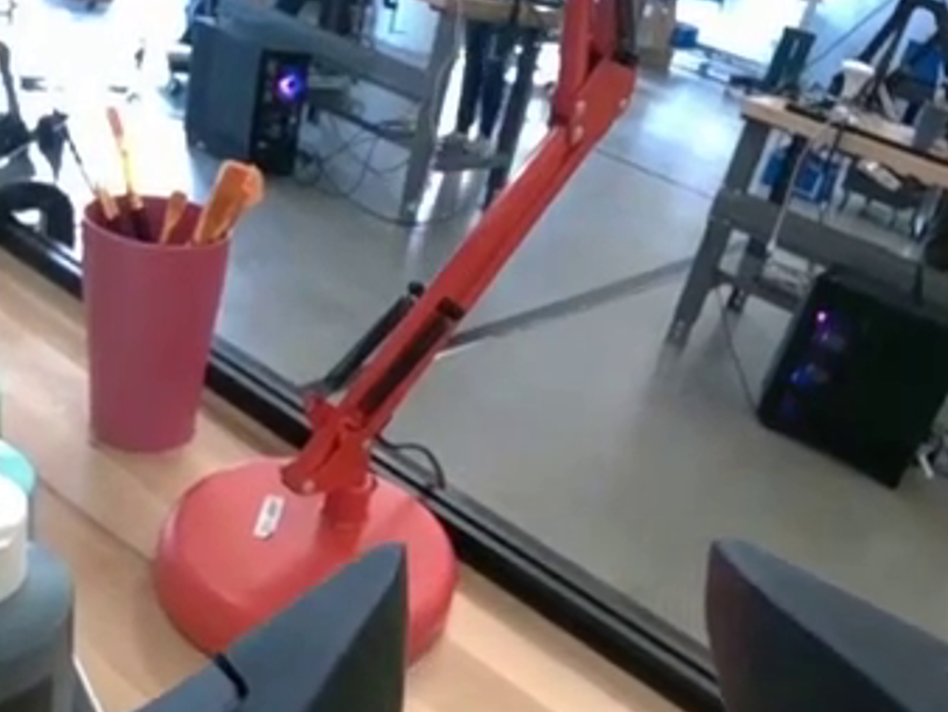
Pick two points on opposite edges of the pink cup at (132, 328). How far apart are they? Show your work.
Physical size ≈ 6.6 cm
Edges: (88, 327), (214, 330)
Size in pixels = √((214 - 88)² + (330 - 327)²) = 126 px
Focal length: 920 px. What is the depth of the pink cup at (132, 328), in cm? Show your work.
Distance from the camera = focal length · physical size / size in pixels = 920 · 6.6 / 126 = 48.2 cm
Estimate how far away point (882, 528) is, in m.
2.382
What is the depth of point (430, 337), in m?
0.437
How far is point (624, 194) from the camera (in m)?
4.532
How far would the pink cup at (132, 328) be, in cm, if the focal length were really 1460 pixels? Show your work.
Distance from the camera = focal length · physical size / size in pixels = 1460 · 6.6 / 126 = 76.5 cm
